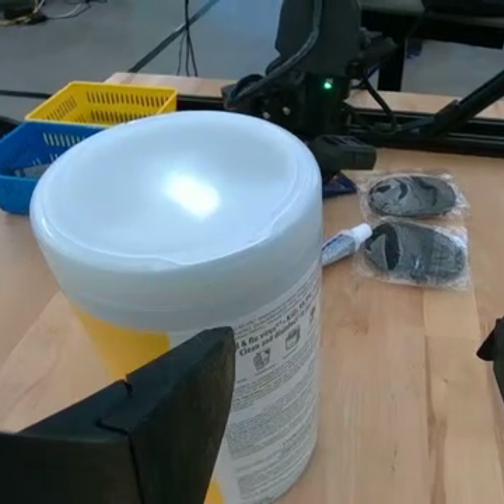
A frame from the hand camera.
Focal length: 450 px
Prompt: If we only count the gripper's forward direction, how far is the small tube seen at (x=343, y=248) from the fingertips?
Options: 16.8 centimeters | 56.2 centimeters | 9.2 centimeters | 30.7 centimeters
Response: 30.7 centimeters

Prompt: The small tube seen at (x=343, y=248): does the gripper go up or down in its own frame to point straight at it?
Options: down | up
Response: down

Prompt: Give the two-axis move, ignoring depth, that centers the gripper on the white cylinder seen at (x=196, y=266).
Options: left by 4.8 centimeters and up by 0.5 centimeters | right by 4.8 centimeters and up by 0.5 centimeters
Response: left by 4.8 centimeters and up by 0.5 centimeters

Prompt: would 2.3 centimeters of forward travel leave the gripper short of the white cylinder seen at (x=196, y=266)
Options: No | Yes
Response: Yes

